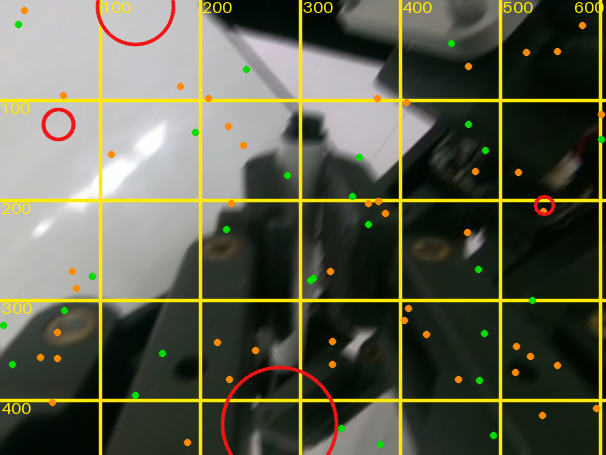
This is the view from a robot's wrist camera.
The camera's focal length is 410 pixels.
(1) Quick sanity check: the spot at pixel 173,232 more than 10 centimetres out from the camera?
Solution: Yep
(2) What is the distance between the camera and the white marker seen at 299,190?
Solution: 11.0 centimetres
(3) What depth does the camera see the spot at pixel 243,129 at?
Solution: 24.2 centimetres
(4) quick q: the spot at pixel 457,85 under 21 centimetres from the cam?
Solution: Yep
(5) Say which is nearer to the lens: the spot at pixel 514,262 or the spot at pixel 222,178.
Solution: The spot at pixel 514,262
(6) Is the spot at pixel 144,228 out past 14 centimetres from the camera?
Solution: Yep
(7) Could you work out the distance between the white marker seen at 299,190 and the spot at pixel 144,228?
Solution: 11.5 centimetres
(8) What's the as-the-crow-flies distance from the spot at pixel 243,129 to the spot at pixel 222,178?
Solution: 3.6 centimetres
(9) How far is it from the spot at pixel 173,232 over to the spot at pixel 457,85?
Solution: 15.3 centimetres
